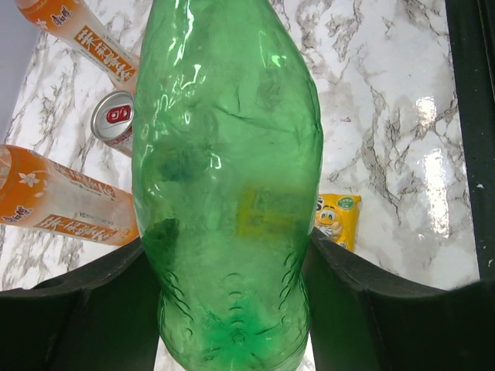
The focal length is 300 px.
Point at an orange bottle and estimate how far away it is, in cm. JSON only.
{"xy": [45, 196], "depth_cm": 25.0}
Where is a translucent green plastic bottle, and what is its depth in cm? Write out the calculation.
Location: (227, 154)
Endpoints: (133, 185), (316, 185)
Size in pixels = 316 - 133 = 183 px
True size: about 4.9 cm
Distance from the camera = focal length * true size / size in pixels = 300 * 4.9 / 183 = 8.0 cm
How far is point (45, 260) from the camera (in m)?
0.428
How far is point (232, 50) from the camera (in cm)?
7.2
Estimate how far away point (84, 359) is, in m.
0.067
